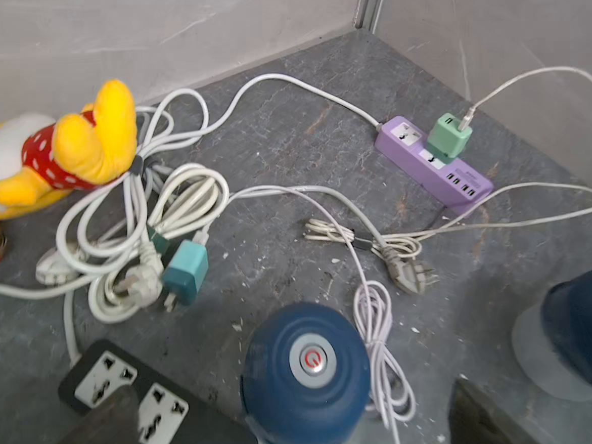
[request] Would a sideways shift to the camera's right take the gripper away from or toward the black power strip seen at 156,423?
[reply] Away from.
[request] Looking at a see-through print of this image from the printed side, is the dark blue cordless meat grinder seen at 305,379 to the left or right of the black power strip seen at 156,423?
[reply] Right.
